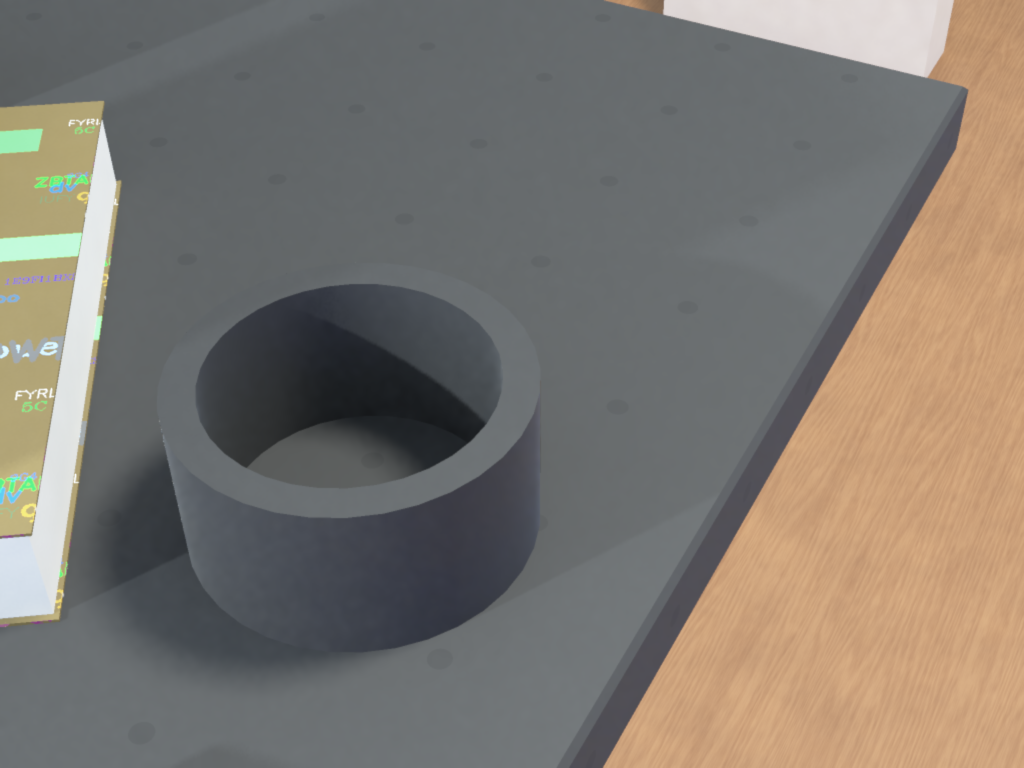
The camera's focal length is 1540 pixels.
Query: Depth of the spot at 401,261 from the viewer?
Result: Approx. 19.5 inches.
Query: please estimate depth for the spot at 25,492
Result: Approx. 14.7 inches.
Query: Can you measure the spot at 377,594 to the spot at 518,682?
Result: Approx. 1.6 inches.
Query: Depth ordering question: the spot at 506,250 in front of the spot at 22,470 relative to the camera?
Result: No.
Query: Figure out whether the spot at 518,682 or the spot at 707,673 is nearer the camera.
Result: The spot at 518,682.
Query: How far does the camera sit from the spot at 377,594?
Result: Approx. 14.3 inches.
